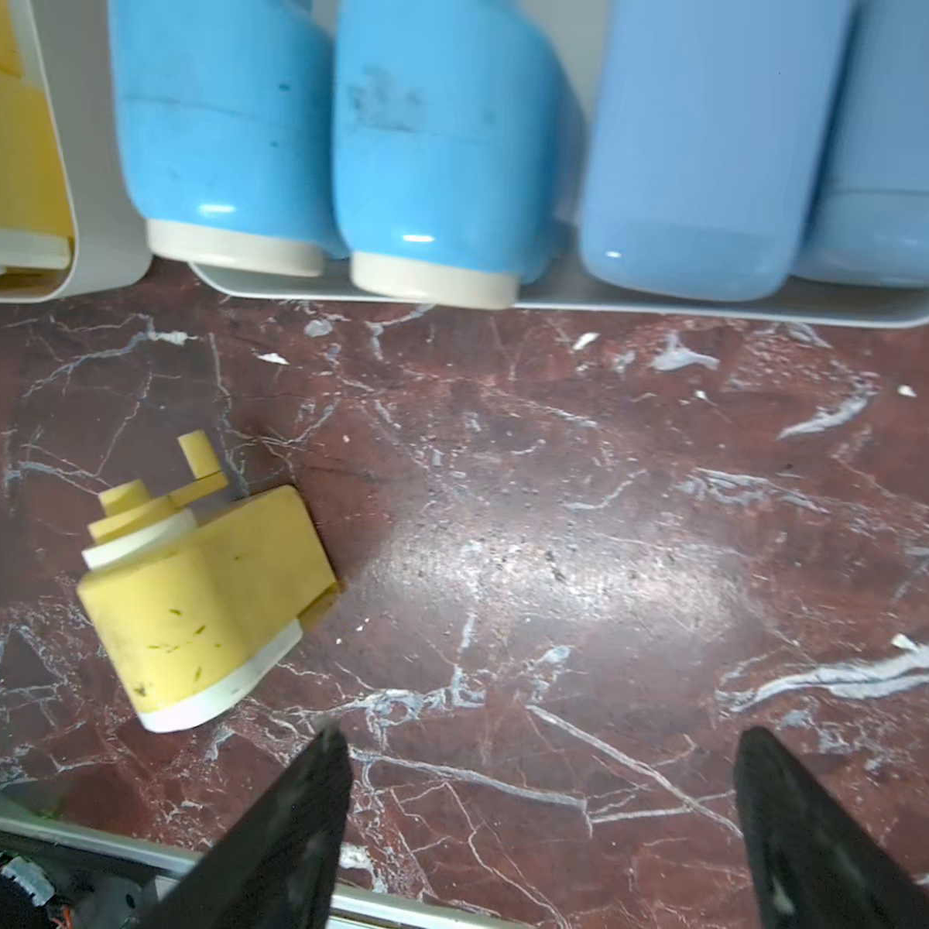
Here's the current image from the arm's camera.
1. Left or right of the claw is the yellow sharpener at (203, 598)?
left
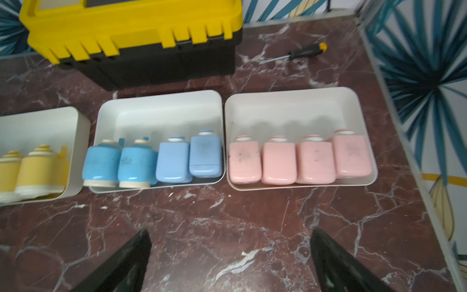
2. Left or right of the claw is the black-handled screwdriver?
right
